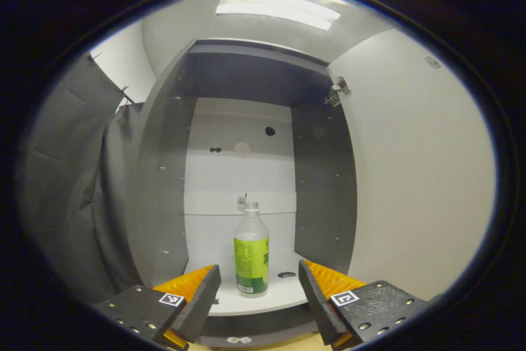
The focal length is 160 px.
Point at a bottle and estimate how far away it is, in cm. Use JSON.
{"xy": [250, 250], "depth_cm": 23.7}
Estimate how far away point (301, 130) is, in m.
0.493
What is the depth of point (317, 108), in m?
0.389
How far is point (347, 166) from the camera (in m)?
0.294
